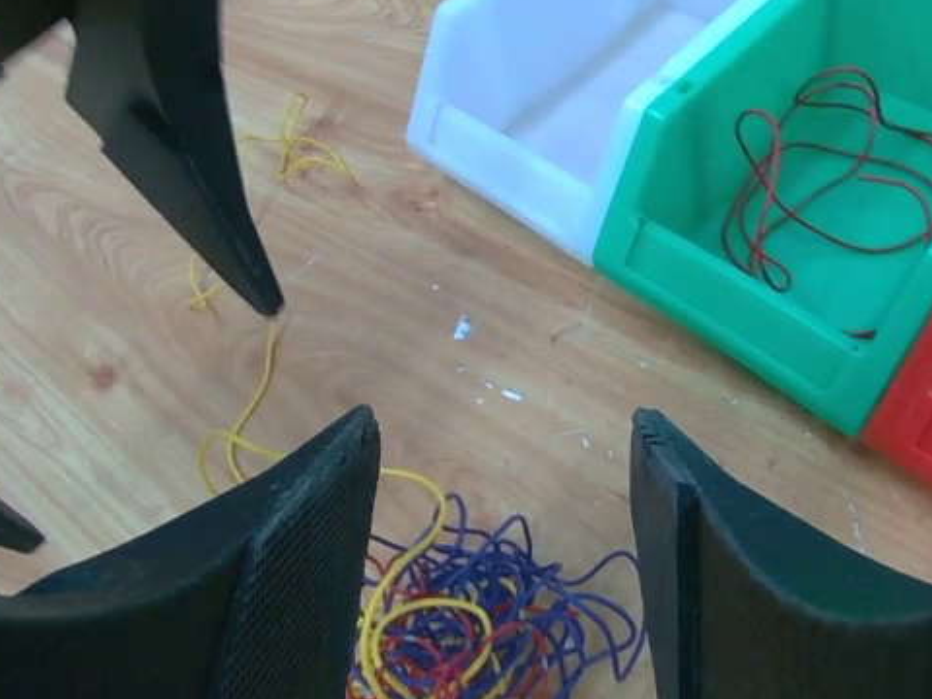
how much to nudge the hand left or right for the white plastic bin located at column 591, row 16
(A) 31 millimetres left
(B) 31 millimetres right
B
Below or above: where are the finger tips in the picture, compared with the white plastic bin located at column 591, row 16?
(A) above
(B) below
B
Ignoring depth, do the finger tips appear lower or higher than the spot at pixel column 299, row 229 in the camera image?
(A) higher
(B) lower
B
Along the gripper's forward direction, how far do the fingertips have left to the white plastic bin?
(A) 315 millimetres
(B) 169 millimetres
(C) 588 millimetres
A
